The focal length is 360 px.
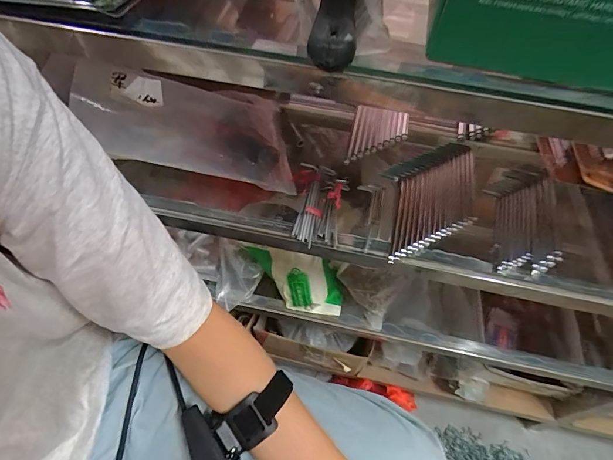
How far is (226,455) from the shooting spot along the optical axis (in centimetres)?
31.0

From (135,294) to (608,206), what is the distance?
1.003 m

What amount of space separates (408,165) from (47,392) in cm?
45.7

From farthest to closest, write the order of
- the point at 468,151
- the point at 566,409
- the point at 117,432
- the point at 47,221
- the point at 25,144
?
the point at 566,409
the point at 468,151
the point at 117,432
the point at 47,221
the point at 25,144

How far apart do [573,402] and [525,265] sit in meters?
0.497

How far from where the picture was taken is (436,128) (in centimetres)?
54.5

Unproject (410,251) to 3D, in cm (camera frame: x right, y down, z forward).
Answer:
(11.7, 2.4, 41.1)

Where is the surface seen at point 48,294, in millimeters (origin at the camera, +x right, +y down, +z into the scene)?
(-196, 49, 277)

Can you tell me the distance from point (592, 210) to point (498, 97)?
848 millimetres

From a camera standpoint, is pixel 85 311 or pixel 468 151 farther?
pixel 468 151

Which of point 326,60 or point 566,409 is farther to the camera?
point 566,409

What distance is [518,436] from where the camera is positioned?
81.0 cm

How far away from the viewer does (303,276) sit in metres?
0.550

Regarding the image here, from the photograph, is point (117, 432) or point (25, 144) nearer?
point (25, 144)

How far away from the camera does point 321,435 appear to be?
31.9 cm

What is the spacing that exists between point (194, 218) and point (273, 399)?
0.219 m

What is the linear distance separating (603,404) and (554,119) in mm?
694

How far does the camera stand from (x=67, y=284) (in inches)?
10.20

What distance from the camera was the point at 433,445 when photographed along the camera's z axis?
371 millimetres

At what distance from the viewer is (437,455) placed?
0.360 meters

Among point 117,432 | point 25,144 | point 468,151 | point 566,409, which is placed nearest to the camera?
point 25,144

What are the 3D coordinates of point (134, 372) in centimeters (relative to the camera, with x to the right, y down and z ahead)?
(-17.3, 14.3, 36.8)

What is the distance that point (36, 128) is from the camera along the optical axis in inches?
8.04
